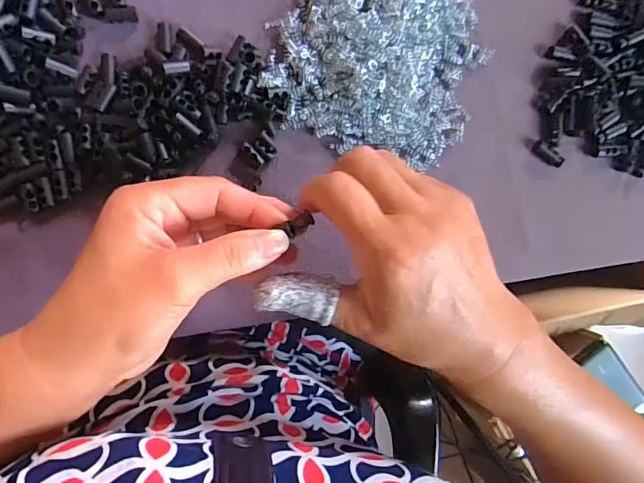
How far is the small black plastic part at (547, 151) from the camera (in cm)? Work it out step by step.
Edges: (532, 144), (564, 162)
Physical size ≈ 2.7 cm
Size in pixels = sqrt((564 - 532)^2 + (162 - 144)^2) = 37 px
Focal length ≈ 460 px
Depth = focal length * physical size / size in pixels = 460 * 2.7 / 37 = 33.6 cm
